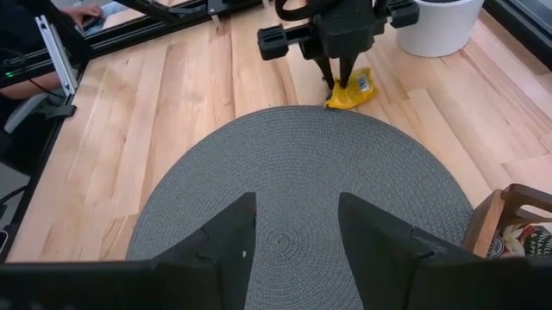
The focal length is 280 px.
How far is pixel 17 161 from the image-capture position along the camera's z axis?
18.40 inches

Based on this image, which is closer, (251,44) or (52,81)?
(251,44)

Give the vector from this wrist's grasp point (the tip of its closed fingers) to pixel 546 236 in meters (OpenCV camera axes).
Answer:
(0.174, 0.036, 0.078)

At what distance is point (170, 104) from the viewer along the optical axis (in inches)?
18.19

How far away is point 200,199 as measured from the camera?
344 millimetres

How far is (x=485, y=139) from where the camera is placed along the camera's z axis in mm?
298

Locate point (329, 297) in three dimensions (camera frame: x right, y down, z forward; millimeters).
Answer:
(50, 129, 253)

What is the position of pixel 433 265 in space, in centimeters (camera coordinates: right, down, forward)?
(3.2, 2.2, 5.6)

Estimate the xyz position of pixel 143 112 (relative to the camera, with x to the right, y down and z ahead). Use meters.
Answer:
(-0.219, -0.074, 0.468)

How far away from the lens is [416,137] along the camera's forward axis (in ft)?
1.048

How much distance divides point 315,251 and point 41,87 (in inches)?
27.95

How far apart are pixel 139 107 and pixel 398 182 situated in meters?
0.422

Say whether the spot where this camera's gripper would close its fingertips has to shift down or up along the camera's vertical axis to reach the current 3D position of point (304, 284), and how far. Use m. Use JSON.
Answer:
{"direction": "down", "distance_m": 0.104}

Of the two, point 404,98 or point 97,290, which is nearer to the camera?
point 97,290

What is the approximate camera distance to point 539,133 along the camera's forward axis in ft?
0.939

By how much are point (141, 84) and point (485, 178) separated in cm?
53.6

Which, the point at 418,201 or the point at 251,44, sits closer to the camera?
the point at 418,201

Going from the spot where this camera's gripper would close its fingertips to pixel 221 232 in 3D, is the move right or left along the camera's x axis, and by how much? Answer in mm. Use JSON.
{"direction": "left", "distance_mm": 24}

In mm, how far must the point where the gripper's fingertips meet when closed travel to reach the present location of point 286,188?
215

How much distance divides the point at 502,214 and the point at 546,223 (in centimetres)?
2.5

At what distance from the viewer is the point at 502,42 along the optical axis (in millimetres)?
361

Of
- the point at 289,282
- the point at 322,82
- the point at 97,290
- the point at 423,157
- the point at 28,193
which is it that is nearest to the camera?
the point at 97,290

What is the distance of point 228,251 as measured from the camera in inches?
2.46

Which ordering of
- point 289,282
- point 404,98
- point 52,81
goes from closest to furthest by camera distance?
1. point 289,282
2. point 404,98
3. point 52,81

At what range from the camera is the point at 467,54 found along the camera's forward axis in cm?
36.5

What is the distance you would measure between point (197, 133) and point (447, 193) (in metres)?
0.321

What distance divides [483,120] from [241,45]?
1.265ft
